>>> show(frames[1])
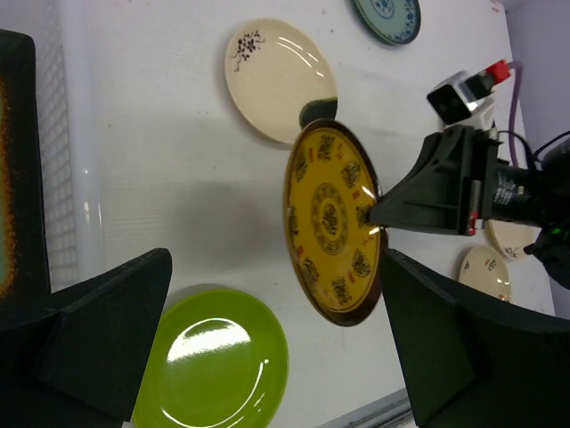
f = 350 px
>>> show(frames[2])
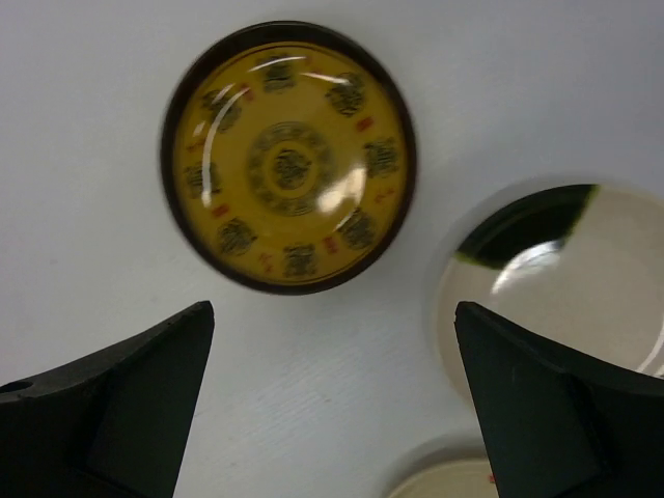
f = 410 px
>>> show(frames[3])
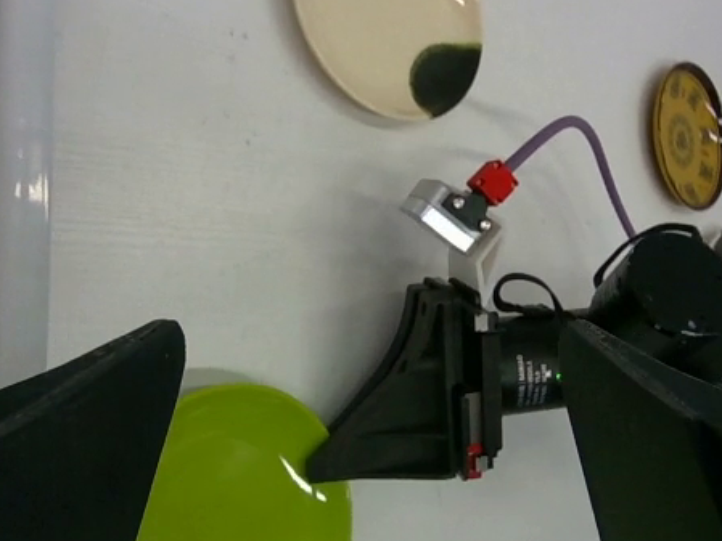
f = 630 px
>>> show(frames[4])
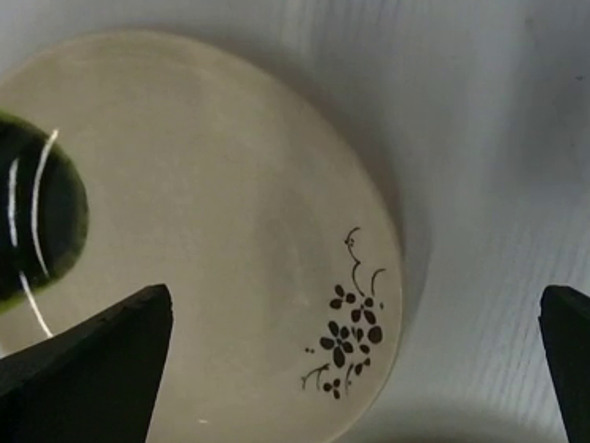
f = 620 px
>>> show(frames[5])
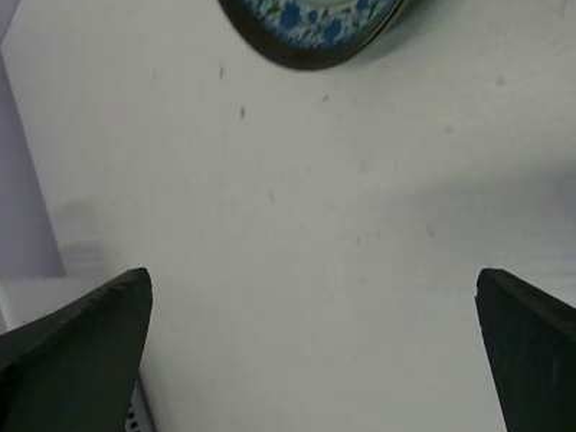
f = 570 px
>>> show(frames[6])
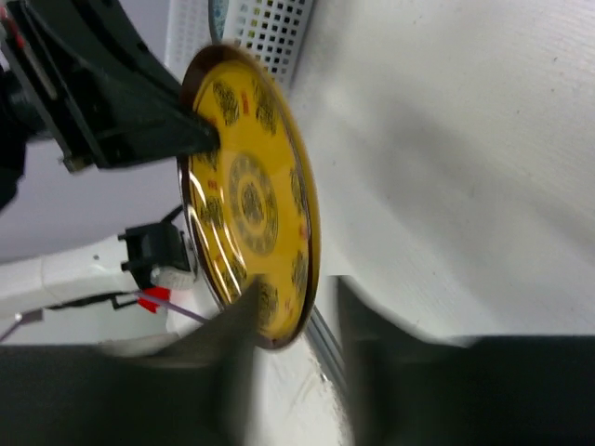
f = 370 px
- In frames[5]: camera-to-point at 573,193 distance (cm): 16.3
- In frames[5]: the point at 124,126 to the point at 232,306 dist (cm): 18.0
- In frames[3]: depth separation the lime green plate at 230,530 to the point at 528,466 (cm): 14.4
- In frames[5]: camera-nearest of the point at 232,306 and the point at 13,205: point at 232,306
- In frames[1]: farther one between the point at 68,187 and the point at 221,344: point at 221,344
